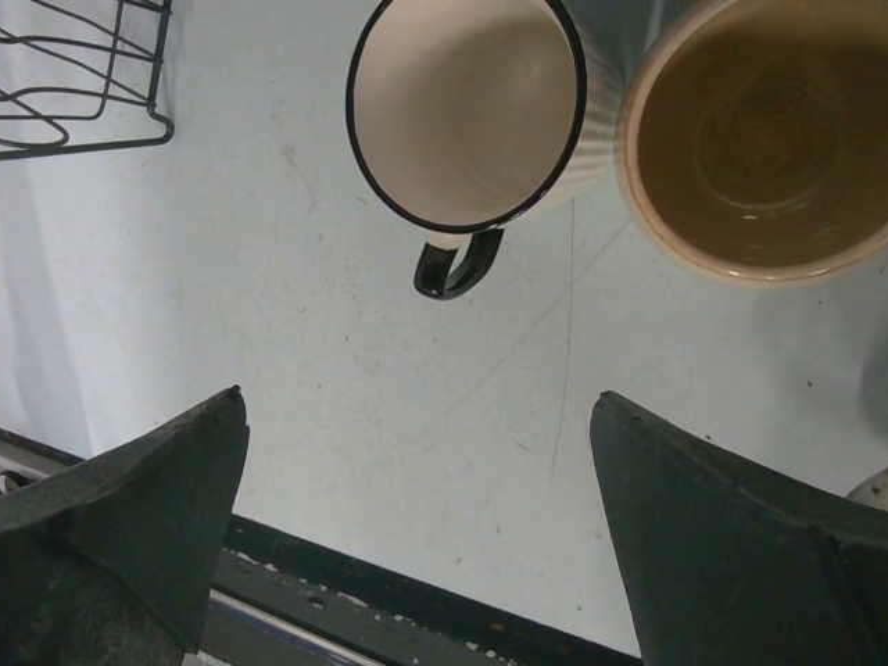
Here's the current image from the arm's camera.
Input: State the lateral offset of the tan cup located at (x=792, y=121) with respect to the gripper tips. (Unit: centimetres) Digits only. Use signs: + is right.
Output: +14.9
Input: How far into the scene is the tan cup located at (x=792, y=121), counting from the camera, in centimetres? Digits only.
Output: 23.6
